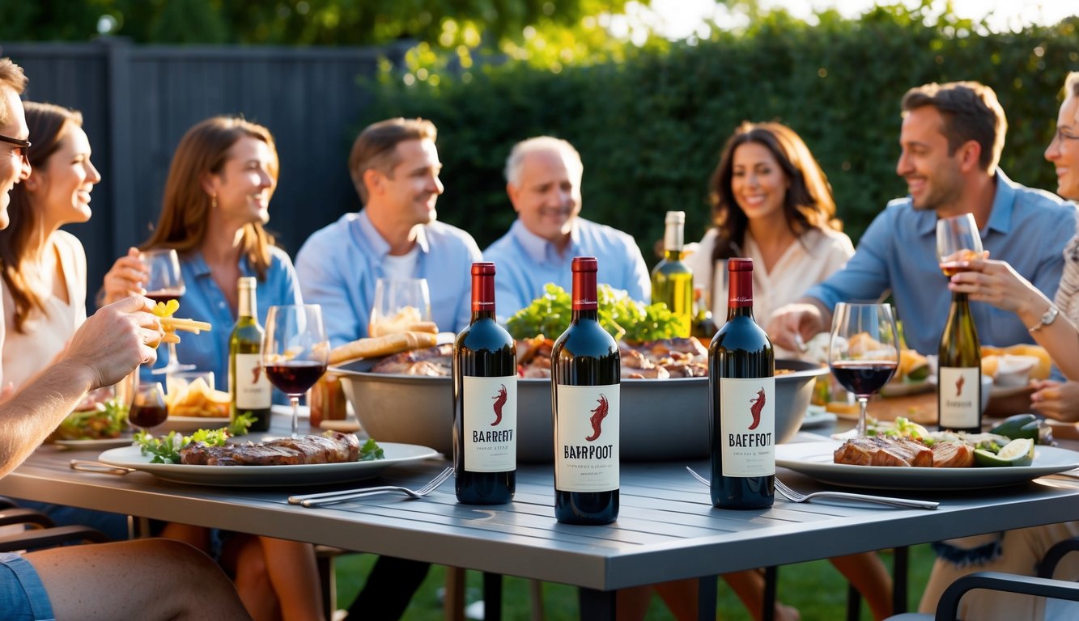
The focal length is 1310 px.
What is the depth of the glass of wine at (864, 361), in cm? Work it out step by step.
Endpoints: (865, 303), (861, 437)
Physical span ≈ 25.9 cm
Span in pixels = √((865 - 861)² + (437 - 303)²) = 134 px
Depth = focal length · physical span / span in pixels = 1310 · 25.9 / 134 = 253.2 cm
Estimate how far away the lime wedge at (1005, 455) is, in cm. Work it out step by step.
Endpoints: (973, 454), (1034, 451)
Physical span ≈ 10.2 cm
Span in pixels = √((1034 - 973)² + (454 - 451)²) = 61 px
Depth = focal length · physical span / span in pixels = 1310 · 10.2 / 61 = 219.0 cm
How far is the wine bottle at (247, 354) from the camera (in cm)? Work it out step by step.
Endpoints: (250, 276), (250, 429)
Physical span ≈ 34.9 cm
Span in pixels = 429 - 276 = 153 px
Depth = focal length · physical span / span in pixels = 1310 · 34.9 / 153 = 298.8 cm
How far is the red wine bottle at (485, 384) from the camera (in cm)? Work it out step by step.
Endpoints: (485, 262), (485, 505)
Physical span ≈ 38.0 cm
Span in pixels = 505 - 262 = 243 px
Depth = focal length · physical span / span in pixels = 1310 · 38.0 / 243 = 204.9 cm
